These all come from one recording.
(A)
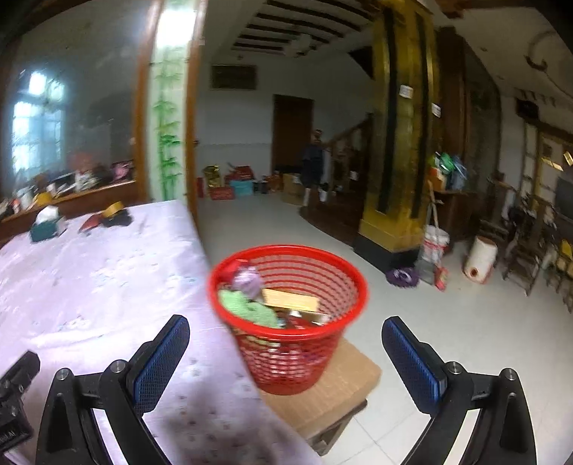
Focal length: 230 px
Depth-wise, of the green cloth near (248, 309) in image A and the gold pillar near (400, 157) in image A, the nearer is the green cloth.
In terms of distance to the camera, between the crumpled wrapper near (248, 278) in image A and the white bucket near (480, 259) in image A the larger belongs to the white bucket.
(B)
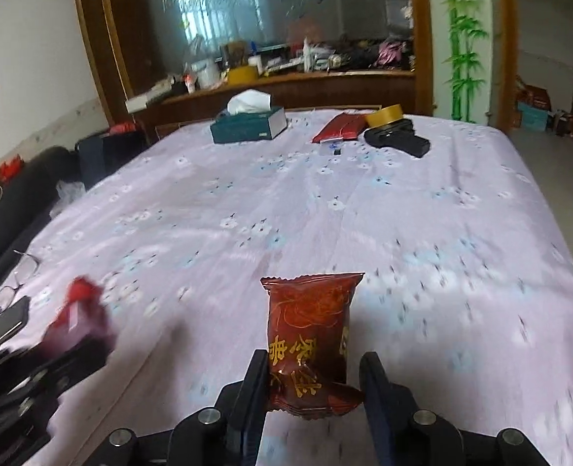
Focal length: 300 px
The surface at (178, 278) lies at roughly 1 foot from the camera.
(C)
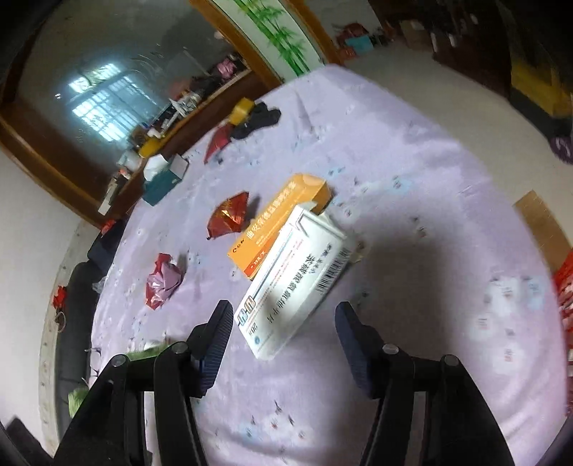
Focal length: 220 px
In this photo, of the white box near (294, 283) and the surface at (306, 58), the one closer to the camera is the white box near (294, 283).
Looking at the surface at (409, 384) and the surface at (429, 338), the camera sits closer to the surface at (409, 384).
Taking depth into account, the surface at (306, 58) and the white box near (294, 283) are 3 feet apart.
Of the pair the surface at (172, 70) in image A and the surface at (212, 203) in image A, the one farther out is the surface at (212, 203) in image A.
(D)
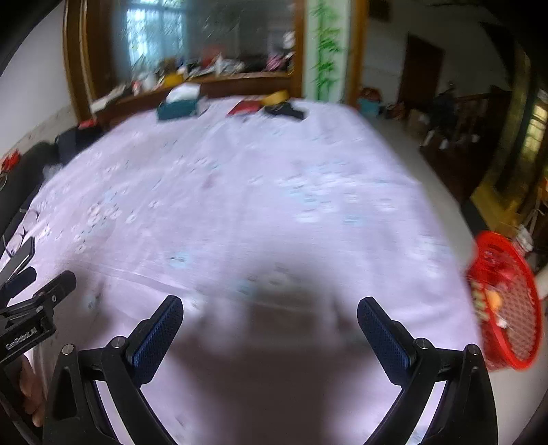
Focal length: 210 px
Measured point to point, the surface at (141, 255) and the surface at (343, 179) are 1 foot apart.
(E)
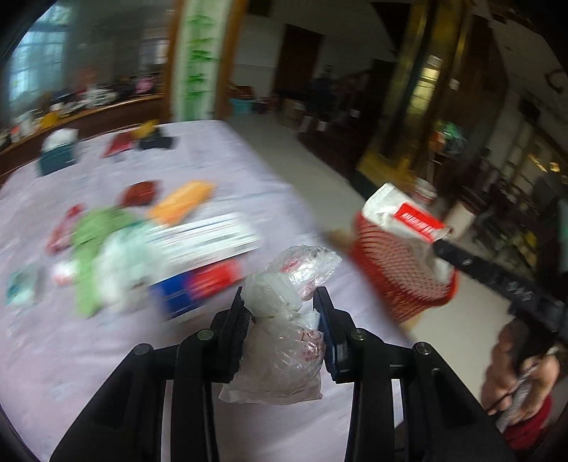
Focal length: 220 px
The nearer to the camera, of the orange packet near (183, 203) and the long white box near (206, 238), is the long white box.
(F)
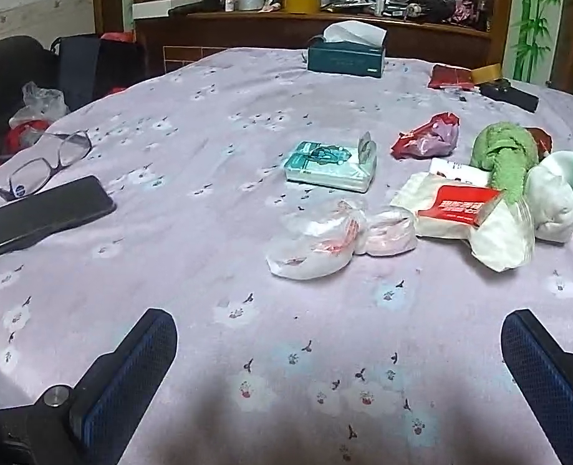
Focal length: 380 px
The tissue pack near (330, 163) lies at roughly 1 foot from the camera.
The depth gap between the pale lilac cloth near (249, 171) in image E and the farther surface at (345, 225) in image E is 4 feet.
